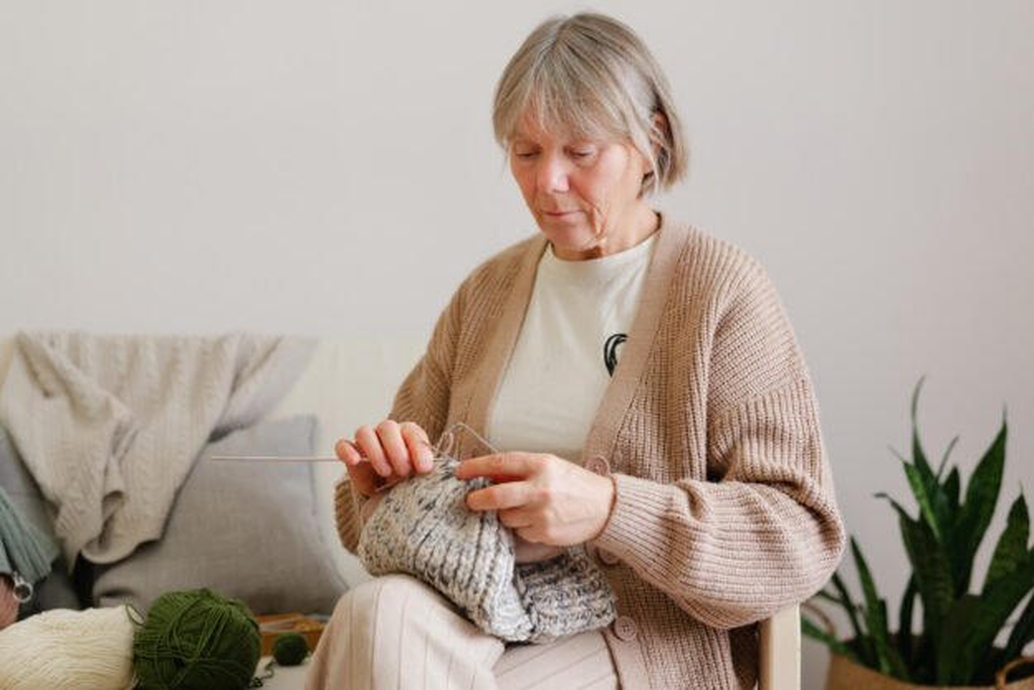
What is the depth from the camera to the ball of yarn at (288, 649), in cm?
183.0
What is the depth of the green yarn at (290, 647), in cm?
183.0
